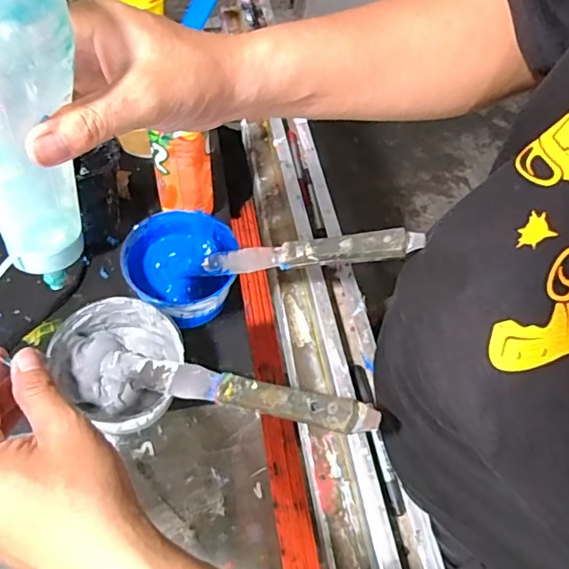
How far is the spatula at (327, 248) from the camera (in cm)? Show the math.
Edges: (203, 266), (425, 240)
True span parallel to the image plane ≈ 20.3 cm
Span in the image = √((425 - 203)² + (266 - 240)²) = 224 px
Focal length ≈ 510 px
Distance = focal length · true span / span in the image = 510 · 20.3 / 224 = 46.2 cm
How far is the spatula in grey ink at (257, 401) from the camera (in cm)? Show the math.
Edges: (137, 370), (379, 424)
True span parallel to the image plane ≈ 19.0 cm
Span in the image = √((379 - 137)² + (424 - 370)²) = 248 px
Distance = focal length · true span / span in the image = 510 · 19.0 / 248 = 39.1 cm
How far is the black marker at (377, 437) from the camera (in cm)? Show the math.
Edges: (356, 364), (400, 516)
True span parallel to the image plane ≈ 14.4 cm
Span in the image = √((400 - 356)² + (516 - 364)²) = 158 px
Distance = focal length · true span / span in the image = 510 · 14.4 / 158 = 46.5 cm
